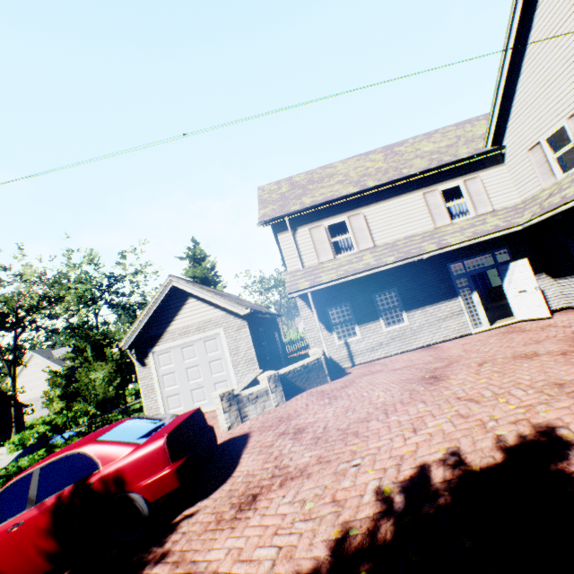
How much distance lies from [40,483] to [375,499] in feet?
15.9

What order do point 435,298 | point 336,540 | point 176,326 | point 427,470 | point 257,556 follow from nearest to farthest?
point 336,540
point 257,556
point 427,470
point 435,298
point 176,326

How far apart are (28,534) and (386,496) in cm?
493

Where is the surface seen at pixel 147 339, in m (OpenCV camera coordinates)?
(-6.18, 2.33, 12.73)

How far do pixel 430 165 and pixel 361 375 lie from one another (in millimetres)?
9443

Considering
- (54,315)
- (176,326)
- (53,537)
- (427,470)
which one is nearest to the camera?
(427,470)

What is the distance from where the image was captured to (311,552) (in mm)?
2578

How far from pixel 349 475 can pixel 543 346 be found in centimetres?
641

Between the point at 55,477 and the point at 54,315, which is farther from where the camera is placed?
the point at 54,315

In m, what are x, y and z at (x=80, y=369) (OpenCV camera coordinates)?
(-13.15, 5.28, 18.25)

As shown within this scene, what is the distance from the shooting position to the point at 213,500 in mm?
4164

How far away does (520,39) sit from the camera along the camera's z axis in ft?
32.3

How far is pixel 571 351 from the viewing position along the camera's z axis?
19.5ft

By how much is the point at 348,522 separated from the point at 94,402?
66.2ft

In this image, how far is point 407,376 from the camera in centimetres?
737

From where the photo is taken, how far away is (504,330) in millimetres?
10531

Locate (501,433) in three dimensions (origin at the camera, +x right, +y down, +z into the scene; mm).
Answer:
(2618, 1787, 3498)

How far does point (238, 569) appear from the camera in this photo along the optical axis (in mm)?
2756

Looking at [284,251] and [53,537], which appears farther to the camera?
[284,251]

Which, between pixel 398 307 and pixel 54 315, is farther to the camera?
pixel 54 315

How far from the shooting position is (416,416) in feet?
15.3

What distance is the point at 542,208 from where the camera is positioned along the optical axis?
976cm

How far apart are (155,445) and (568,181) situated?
1343 cm
